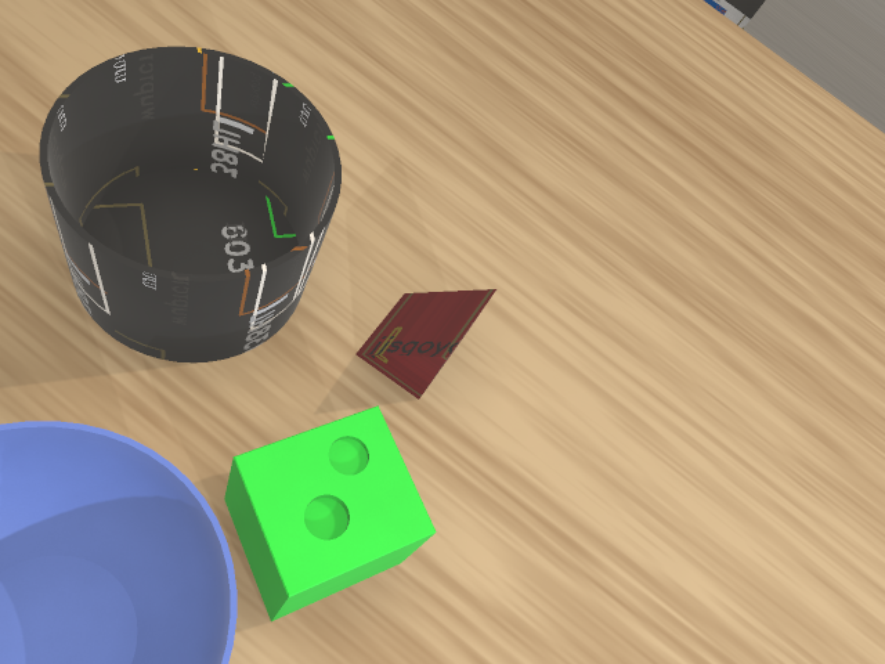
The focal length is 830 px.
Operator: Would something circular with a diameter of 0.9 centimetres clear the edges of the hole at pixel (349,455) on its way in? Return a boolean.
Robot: True
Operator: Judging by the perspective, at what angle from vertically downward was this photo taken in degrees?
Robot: 32
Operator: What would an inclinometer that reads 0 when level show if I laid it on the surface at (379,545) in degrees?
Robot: 1
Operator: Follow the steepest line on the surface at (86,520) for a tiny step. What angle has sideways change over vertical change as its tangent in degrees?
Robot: 41
